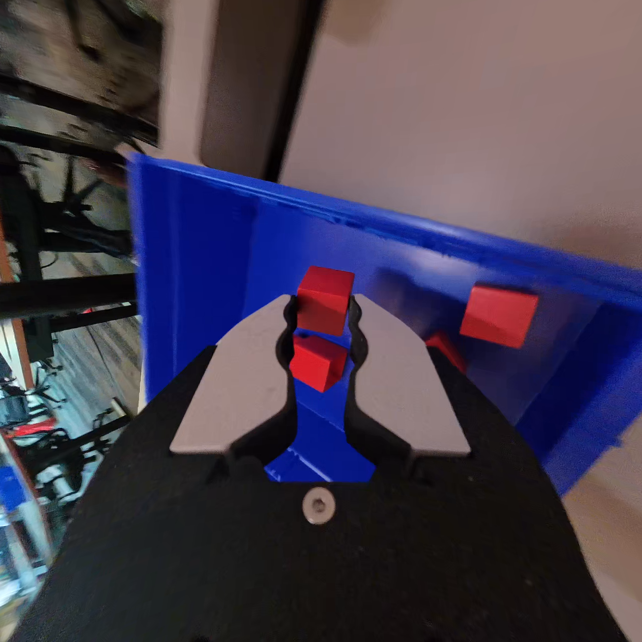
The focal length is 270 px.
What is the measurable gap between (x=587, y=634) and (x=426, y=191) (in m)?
0.196

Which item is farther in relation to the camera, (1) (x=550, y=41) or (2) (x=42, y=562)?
(2) (x=42, y=562)

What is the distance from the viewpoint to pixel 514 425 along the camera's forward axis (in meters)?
0.182

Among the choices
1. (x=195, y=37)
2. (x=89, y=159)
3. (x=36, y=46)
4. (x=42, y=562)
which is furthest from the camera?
(x=42, y=562)

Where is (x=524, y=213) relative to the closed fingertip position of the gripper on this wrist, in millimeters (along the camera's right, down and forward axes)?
(118, -51, 14)

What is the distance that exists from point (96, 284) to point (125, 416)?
280.4 cm

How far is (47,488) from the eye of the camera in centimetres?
223.7

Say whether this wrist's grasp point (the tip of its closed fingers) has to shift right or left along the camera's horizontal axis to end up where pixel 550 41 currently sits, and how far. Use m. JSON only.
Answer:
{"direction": "right", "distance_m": 0.114}

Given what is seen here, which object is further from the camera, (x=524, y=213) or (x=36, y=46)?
(x=36, y=46)

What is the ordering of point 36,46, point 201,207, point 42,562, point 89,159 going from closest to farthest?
point 201,207
point 89,159
point 36,46
point 42,562

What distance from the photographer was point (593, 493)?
0.171 metres

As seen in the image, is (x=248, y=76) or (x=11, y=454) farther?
(x=11, y=454)

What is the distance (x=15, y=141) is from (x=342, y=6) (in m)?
1.692

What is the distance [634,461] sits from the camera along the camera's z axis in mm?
156

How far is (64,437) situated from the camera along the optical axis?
2.526 meters

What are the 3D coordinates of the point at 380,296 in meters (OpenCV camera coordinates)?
(0.046, -0.020, 0.212)

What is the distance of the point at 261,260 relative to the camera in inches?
10.62

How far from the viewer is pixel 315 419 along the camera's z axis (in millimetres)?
271

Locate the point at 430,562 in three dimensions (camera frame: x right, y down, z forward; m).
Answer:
(0.017, 0.038, 0.042)

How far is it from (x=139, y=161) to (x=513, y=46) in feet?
0.730

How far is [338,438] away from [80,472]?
3428 mm

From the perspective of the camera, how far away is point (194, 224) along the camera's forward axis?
0.710ft

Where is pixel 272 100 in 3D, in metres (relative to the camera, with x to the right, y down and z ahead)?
(-0.040, -0.181, 0.221)

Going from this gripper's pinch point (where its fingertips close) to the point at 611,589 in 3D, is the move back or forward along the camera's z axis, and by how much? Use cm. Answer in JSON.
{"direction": "forward", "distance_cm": 3.4}

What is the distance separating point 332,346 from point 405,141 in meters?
0.160

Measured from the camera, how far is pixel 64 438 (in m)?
2.521

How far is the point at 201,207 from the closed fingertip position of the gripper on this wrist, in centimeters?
14.4
